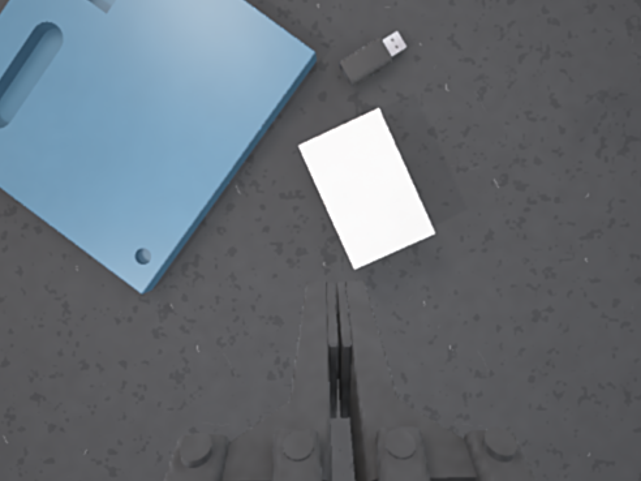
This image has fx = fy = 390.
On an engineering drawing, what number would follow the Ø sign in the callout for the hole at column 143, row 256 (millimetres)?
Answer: 11 millimetres
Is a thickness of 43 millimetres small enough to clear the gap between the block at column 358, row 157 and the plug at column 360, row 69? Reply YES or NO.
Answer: NO
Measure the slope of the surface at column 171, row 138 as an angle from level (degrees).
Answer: 0 deg
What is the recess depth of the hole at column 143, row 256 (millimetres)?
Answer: 5 millimetres
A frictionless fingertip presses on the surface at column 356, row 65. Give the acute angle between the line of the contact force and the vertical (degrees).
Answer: 0 deg
